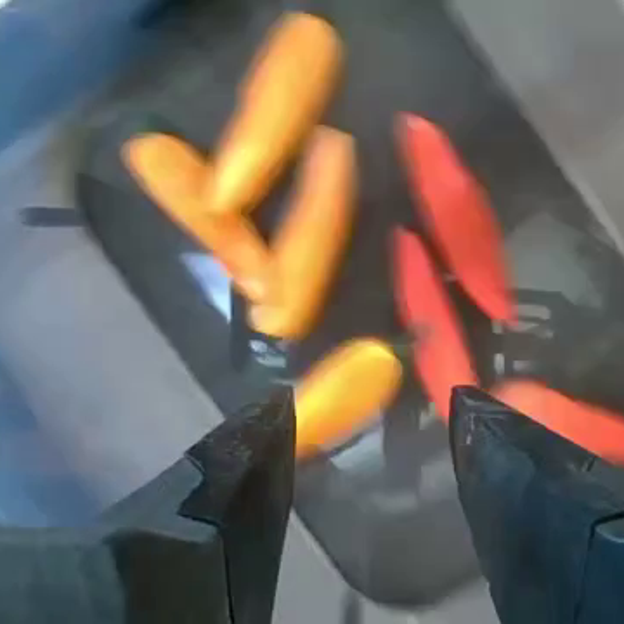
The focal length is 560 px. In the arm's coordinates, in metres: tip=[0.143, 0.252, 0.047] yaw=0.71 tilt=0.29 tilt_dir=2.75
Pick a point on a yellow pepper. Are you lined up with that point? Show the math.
Yellow pepper: at (314, 231)
Where the gripper would land: (388, 372)
Gap right in the picture ≈ -0.018 m
Gap up in the picture ≈ 0.038 m
Picture right, in the arm's axes = (cos(yaw), sin(yaw)) = (cos(0.71), sin(0.71)) = (0.758, 0.652)
Picture up, in the arm's axes = (-sin(yaw), cos(yaw)) = (-0.652, 0.758)
Move = gap right × picture right + gap up × picture up = -0.018 × (0.758, 0.652) + 0.038 × (-0.652, 0.758) = (-0.038, 0.017) m
Target = tip + move = (0.143, 0.252) + (-0.038, 0.017) = (0.105, 0.269) m
Distance to move = √((-0.038)² + 0.017²) = 0.042 m
Lined up (within 0.02 m)? 0.042 ≥ 0.02, so no
